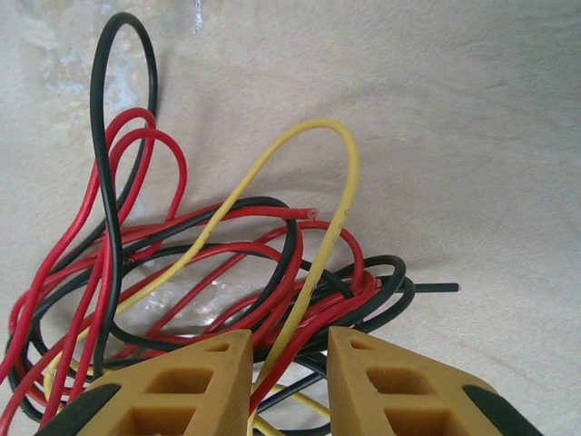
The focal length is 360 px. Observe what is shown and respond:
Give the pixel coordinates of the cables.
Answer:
(227, 253)

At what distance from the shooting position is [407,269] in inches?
5.42

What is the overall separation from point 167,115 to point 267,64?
0.145ft

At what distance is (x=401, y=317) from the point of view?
141 millimetres

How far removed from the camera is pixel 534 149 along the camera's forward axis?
0.125 m

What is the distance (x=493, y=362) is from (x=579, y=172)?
77mm

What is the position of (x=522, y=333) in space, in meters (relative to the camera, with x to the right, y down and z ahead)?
(0.090, 0.045, 0.136)

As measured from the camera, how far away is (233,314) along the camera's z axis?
0.148 metres

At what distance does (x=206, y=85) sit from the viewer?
0.137m

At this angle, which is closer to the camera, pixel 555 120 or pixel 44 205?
pixel 555 120

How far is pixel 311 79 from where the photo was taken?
5.19 inches

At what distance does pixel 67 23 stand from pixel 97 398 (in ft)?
0.477

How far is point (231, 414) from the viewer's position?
69 mm

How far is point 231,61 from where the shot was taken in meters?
0.135

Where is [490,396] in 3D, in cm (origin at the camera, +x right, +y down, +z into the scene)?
(3.5, 3.1, 6.1)

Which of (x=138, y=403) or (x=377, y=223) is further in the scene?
(x=377, y=223)

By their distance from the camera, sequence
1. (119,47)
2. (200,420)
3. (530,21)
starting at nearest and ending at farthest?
1. (200,420)
2. (530,21)
3. (119,47)

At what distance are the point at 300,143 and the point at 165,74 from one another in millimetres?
59
